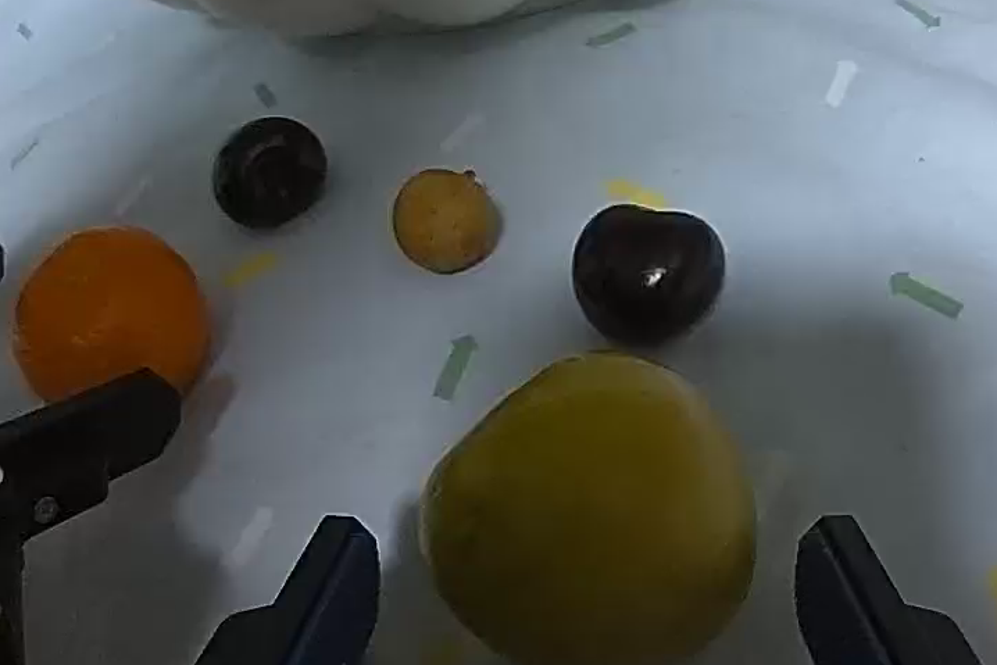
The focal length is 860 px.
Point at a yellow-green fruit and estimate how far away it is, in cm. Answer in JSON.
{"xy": [590, 532], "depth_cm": 10.3}
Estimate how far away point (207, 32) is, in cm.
26.4
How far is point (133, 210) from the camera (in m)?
0.21
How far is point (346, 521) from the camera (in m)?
0.11
